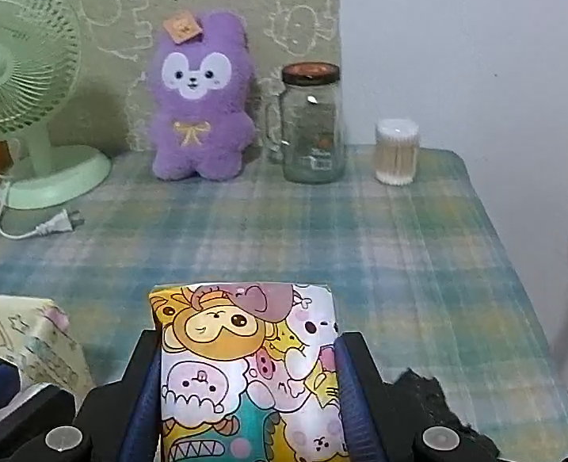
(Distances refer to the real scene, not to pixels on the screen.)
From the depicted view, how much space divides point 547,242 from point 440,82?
1.188ft

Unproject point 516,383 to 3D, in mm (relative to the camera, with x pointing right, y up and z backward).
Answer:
(181, -118, -334)

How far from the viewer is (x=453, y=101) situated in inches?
26.30

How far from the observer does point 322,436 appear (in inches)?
4.11

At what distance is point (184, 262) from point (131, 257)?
6.1cm

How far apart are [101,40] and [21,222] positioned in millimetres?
291

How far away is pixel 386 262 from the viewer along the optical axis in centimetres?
47.3

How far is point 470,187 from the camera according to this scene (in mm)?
598

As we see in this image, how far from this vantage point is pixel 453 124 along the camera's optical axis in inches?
26.99

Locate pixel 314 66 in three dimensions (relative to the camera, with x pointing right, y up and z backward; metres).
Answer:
(0.039, 0.198, -0.570)

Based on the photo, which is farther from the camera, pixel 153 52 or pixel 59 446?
pixel 153 52

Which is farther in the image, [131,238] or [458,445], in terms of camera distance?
[131,238]

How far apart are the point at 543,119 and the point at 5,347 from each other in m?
0.75

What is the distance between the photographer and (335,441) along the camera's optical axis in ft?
0.34

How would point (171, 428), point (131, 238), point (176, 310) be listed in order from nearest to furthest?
point (171, 428) < point (176, 310) < point (131, 238)

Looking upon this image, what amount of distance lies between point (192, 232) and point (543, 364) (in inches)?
14.90

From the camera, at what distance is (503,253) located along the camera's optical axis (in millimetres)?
476

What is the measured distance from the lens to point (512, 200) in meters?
0.75

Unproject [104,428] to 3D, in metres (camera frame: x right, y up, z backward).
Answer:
(-0.033, -0.037, -0.081)

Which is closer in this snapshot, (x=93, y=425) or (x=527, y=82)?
(x=93, y=425)

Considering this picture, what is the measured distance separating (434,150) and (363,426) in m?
0.66

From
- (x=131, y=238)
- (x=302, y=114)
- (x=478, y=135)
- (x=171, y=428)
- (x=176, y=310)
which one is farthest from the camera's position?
(x=478, y=135)

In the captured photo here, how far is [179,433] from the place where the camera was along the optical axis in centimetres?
9.5
